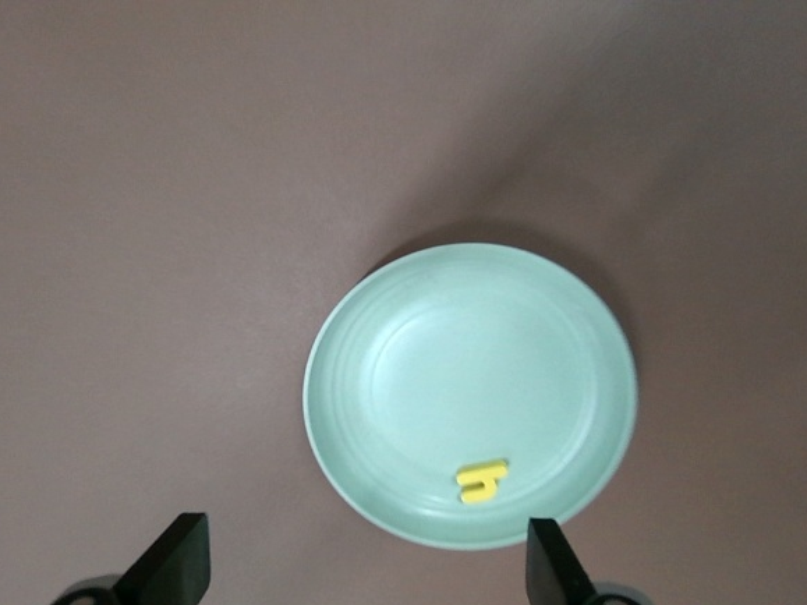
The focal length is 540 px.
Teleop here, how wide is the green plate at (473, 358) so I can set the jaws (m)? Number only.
0.199

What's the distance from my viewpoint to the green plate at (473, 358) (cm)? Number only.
34.1

